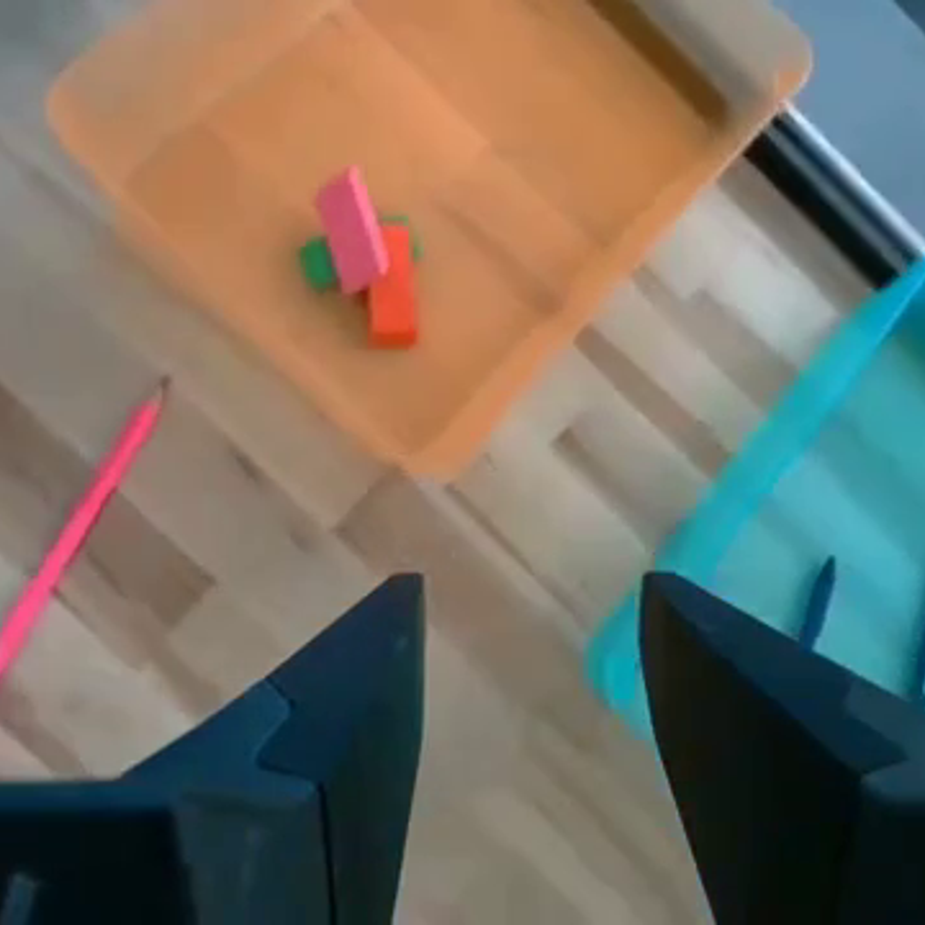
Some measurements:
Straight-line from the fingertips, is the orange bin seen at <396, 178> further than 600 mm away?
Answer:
nope
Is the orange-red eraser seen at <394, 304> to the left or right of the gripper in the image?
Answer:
left
